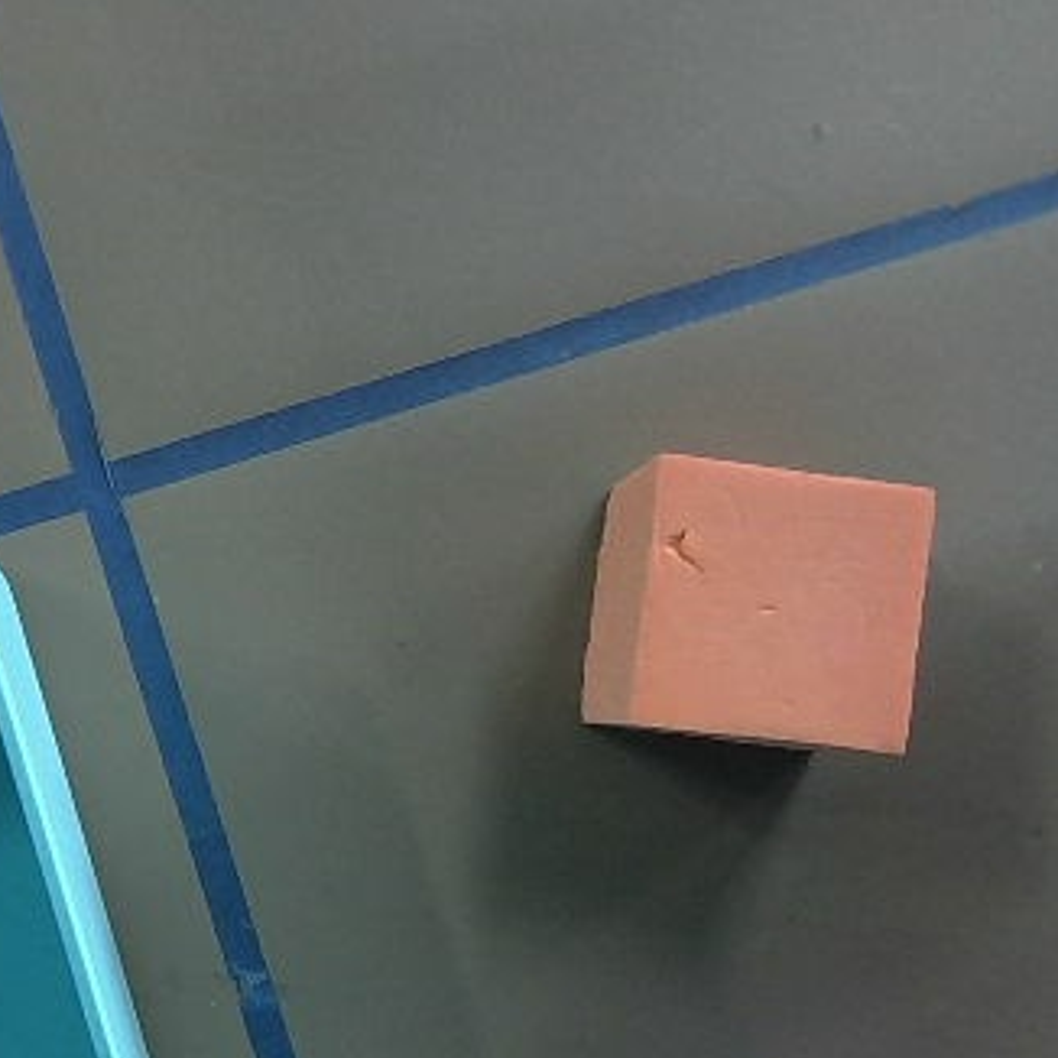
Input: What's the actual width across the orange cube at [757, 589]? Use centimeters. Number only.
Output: 7.4
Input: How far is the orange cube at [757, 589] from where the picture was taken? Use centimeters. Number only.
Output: 33.3
